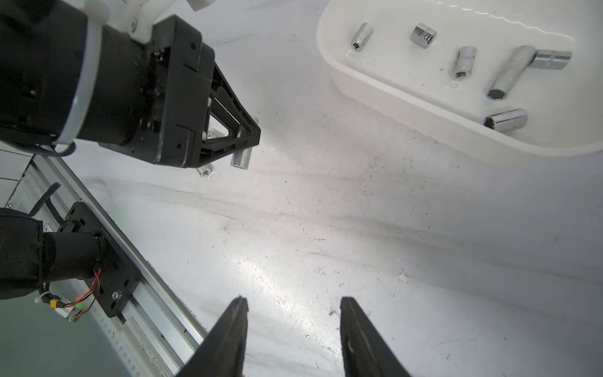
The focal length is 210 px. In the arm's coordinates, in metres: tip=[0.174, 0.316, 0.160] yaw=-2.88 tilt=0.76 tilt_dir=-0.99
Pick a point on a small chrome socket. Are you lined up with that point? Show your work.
Small chrome socket: pixel (365, 30)
Where the gripper would land if it went straight down: (333, 272)
Gap right in the image ~ 0.053 m
Gap up in the image ~ 0.270 m
Image right, in the arm's axes = (cos(yaw), sin(yaw)) = (cos(-2.88), sin(-2.88)) = (-0.966, -0.259)
Image up, in the arm's axes = (-sin(yaw), cos(yaw)) = (0.259, -0.966)
Move = gap right * image right + gap up * image up = 0.053 * (-0.966, -0.259) + 0.270 * (0.259, -0.966) = (0.019, -0.275) m
Target = tip + move = (0.174, 0.316) + (0.019, -0.275) = (0.193, 0.041) m
Distance to move = sqrt(0.019**2 + (-0.275)**2) = 0.276 m
Lined up (within 0.02 m)? 0.276 >= 0.02, so no
